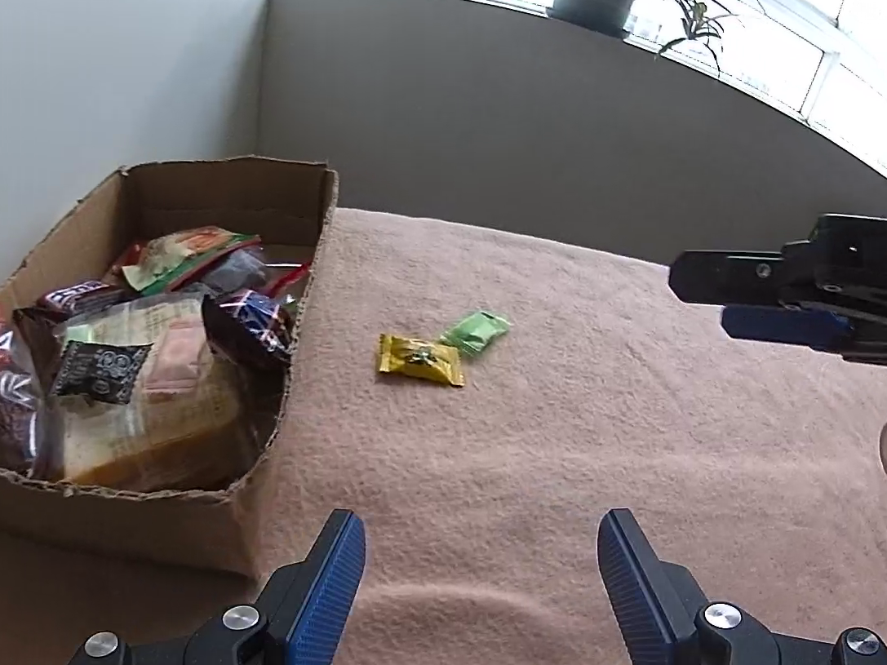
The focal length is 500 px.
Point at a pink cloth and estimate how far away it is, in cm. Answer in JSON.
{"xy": [574, 500], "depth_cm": 23.1}
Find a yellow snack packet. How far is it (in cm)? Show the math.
Position in the image: (420, 359)
Edge pixels: (378, 351), (461, 367)
Apparent span = sqrt((461 - 378)^2 + (367 - 351)^2) = 85 px
Real span: about 4.6 cm
Distance = focal length * real span / apparent span = 500 * 4.6 / 85 = 27.1 cm
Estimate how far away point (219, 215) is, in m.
0.31
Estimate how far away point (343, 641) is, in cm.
15.9
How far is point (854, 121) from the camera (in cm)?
132.8
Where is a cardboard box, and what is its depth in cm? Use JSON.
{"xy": [108, 500], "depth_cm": 11.6}
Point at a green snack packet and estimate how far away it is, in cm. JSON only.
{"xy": [476, 330], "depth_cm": 30.0}
